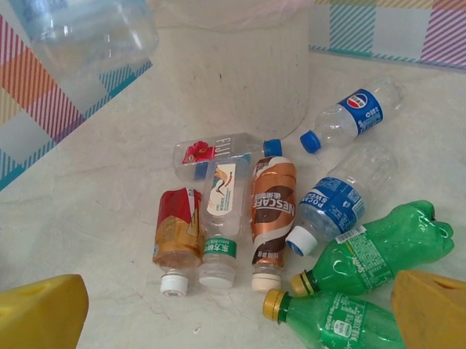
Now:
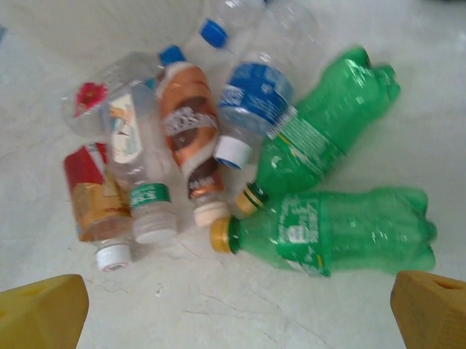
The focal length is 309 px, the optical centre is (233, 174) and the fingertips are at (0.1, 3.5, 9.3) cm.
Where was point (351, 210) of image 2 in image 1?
[388, 326]
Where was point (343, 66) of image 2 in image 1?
[411, 211]
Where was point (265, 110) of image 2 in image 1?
[340, 220]
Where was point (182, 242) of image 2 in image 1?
[230, 296]
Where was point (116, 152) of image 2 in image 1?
[210, 204]
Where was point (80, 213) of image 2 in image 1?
[164, 239]
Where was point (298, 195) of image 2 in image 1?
[348, 297]
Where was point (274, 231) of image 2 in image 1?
[322, 318]
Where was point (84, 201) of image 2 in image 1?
[171, 231]
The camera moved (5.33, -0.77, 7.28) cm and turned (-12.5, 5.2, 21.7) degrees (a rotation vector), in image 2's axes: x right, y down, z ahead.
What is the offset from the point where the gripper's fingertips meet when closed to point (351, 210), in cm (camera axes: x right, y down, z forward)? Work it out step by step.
Same point in image 1: (388, 326)
Lens distortion: small, but the shift is too small to rely on once the turn is undone
Depth ≈ 20.8 cm
Right of the camera = (x − centre x) × depth ÷ focal length = (351 − 233) × 20.8 ÷ 309 = 7.9 cm
Down from the camera = (y − centre y) × depth ÷ focal length = (210 − 174) × 20.8 ÷ 309 = 2.4 cm
From the fingertips = (right, down, depth) − fingertips = (7.9, 2.4, 20.8) − (0.1, 3.5, 9.3) = (7.8, -1.1, 11.5) cm
Between the fingers? no
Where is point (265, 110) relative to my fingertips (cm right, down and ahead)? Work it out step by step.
Same point in image 1: (340, 220)
Lens distortion: small
Without the rotation = (340, 220) rotated by (12.5, -5.2, -21.7) degrees = (307, 117)
Disparity in x = 307 − 265 = 42 px
Pixels from centre = 307 − 233 = 74 px
Depth = (focal length × move right − pixels from centre × move ahead) ÷ disparity = (309 × 5.33 − 74 × 7.28) ÷ 42 = (1646.97 − 538.72) ÷ 42 = 1108.25 ÷ 42 = 26.4 cm
Right of the camera = (x − centre x) × depth ÷ focal length = (265 − 233) × 26.4 ÷ 309 = 2.7 cm
Down from the camera = (y − centre y) × depth ÷ focal length = (110 − 174) × 26.4 ÷ 309 = -5.5 cm
From the fingertips = (right, down, depth) − fingertips = (2.7, -5.5, 26.4) − (0.1, 3.5, 9.3) = (2.6, -9.0, 17.1) cm
Between the fingers? no
